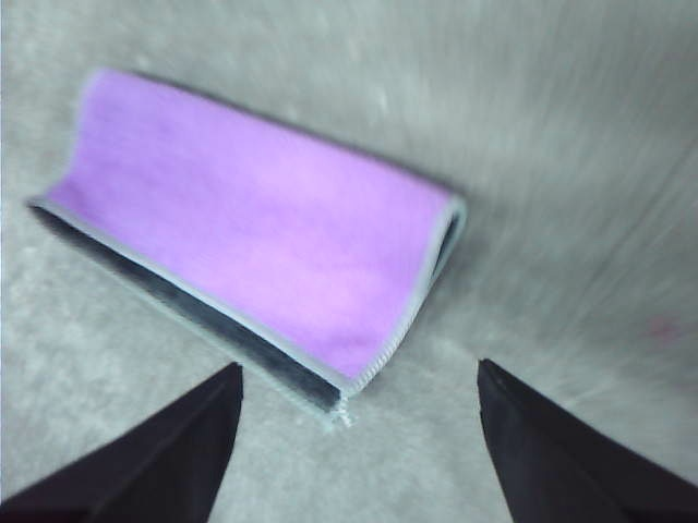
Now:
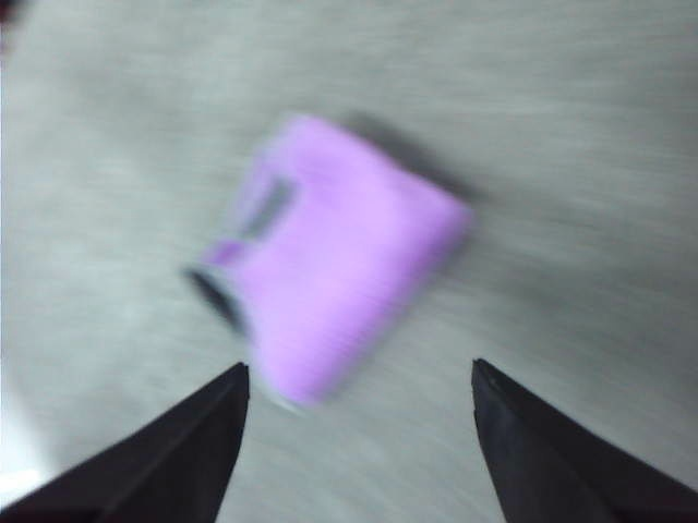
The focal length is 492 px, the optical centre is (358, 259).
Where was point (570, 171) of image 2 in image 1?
[358, 67]
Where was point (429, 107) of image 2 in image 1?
[242, 28]
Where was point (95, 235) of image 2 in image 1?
out of view
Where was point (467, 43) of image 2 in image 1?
out of view
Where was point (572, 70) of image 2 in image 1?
out of view
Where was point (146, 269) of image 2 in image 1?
out of view
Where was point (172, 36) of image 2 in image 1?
out of view
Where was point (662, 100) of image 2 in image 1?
out of view
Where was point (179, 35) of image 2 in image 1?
out of view
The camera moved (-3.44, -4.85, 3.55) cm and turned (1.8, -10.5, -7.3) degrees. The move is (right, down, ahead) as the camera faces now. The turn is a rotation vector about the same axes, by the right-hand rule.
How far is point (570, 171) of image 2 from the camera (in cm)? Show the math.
Same point in image 1: (358, 67)
Lens distortion: small
With the camera's turn undone = (358, 67) rotated by (-1.8, 10.5, 7.3) degrees = (472, 88)
Disparity in x = 472 - 570 = -98 px
Pixels from centre = 472 - 358 = 114 px
Depth = (focal length * move right - pixels from centre * move ahead) / disparity = (492 * (-3.44) - 114 * 3.55) / (-98) = (-1692.48 - 404.7) / (-98) = -2097.18 / (-98) = 21.4 cm
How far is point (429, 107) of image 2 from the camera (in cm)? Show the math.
Same point in image 1: (242, 28)
Lens distortion: small
With the camera's turn undone = (242, 28) rotated by (-1.8, 10.5, 7.3) degrees = (363, 44)
Disparity in x = 363 - 429 = -66 px
Pixels from centre = 363 - 358 = 5 px
Depth = (focal length * move right - pixels from centre * move ahead) / disparity = (492 * (-3.44) - 5 * 3.55) / (-66) = (-1692.48 - 17.75) / (-66) = -1710.23 / (-66) = 25.9 cm
